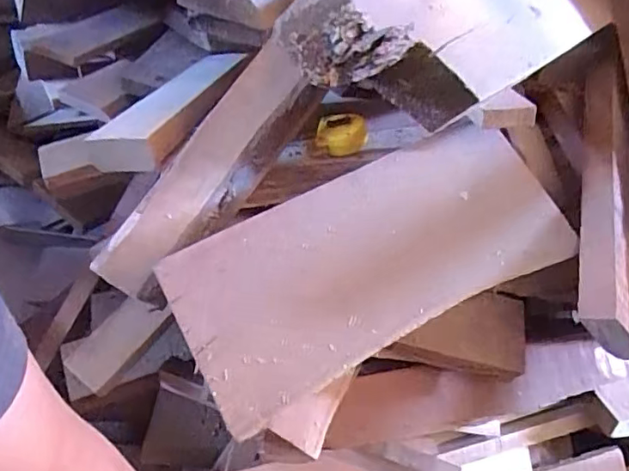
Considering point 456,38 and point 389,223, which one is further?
point 389,223

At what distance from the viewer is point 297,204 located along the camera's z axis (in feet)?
2.252

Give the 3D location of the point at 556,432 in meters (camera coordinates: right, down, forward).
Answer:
(0.389, 0.317, 0.894)

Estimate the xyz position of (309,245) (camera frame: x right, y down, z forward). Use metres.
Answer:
(-0.006, 0.012, 0.675)

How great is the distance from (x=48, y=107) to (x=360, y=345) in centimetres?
105.4

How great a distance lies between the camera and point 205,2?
843mm

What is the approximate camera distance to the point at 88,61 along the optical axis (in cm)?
128.4

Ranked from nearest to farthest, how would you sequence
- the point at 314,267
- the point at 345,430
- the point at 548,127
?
the point at 314,267 < the point at 345,430 < the point at 548,127

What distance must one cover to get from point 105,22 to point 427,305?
1077 mm

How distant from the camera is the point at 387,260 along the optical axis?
0.677m

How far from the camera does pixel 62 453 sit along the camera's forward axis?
290 mm

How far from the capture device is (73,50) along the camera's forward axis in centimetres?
130.1

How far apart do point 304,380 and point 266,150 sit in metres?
0.335

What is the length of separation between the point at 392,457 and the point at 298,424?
22.4 centimetres

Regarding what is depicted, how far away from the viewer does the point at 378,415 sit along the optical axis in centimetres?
76.9

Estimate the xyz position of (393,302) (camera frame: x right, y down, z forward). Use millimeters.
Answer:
(92, 78, 655)

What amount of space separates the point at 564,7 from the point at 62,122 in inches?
41.64

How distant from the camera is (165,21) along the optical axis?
1303mm

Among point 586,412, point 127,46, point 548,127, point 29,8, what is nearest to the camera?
point 586,412

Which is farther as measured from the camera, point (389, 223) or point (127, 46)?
point (127, 46)

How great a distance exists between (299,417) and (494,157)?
16.56 inches

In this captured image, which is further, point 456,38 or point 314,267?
point 314,267

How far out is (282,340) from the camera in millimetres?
626
